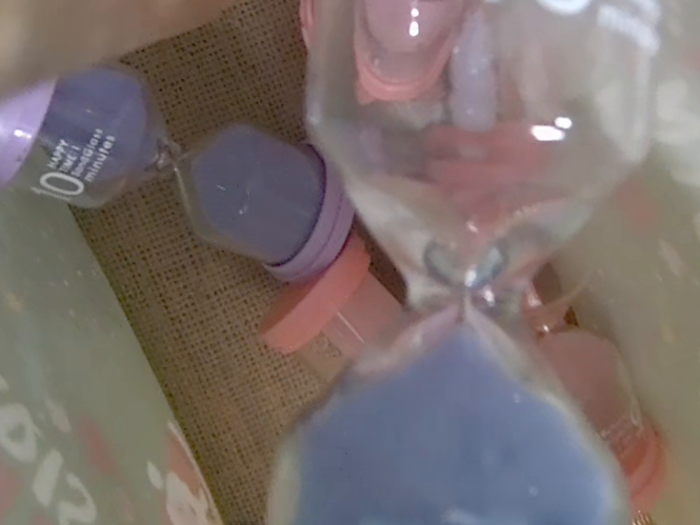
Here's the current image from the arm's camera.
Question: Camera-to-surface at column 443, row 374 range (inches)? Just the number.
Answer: 3.0

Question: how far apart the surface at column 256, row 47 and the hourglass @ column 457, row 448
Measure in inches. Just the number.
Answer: 6.8

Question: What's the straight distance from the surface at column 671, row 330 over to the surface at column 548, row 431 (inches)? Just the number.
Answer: 4.3

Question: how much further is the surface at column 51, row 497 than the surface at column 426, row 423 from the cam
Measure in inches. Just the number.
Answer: 3.4

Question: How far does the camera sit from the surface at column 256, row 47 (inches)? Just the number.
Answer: 8.7

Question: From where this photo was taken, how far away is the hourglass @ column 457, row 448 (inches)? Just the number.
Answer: 2.9

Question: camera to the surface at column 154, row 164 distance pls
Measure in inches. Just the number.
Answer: 8.0

